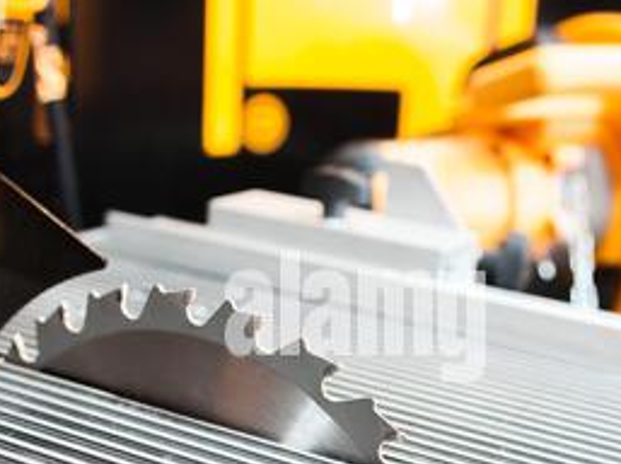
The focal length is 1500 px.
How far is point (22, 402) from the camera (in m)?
0.807
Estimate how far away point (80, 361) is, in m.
0.831
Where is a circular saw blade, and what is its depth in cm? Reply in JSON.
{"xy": [206, 373], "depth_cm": 79.1}
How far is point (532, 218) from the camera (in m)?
1.211
